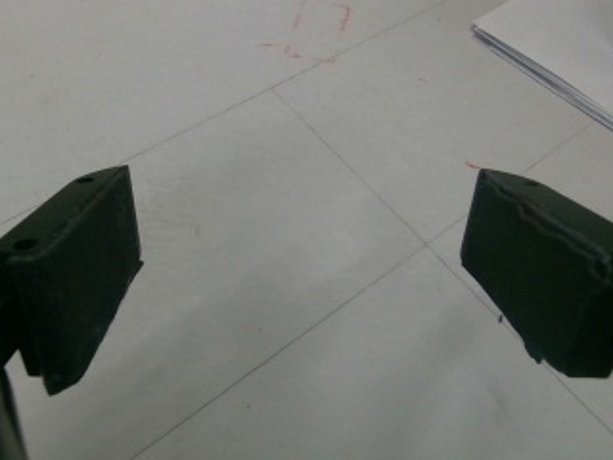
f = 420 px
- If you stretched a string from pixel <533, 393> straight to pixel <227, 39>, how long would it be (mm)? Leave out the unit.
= 183
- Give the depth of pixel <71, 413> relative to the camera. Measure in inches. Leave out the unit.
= 4.3
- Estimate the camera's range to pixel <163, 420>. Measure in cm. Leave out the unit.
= 11.2
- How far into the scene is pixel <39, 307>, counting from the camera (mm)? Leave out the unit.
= 62
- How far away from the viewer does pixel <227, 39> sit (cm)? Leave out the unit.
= 19.2
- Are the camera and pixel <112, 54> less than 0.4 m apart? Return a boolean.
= True
